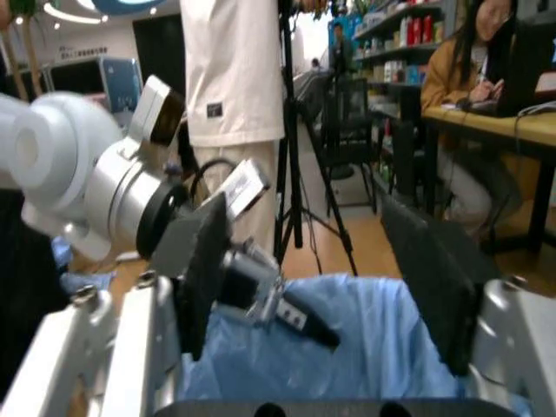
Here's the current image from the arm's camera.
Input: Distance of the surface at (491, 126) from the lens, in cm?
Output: 110.0
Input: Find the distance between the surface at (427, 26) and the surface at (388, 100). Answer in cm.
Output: 79.2
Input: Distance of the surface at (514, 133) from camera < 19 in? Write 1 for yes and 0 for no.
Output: 0
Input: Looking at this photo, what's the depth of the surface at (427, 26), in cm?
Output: 215.0
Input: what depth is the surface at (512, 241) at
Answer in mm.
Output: 1749
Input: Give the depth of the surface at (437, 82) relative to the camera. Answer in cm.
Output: 159.6
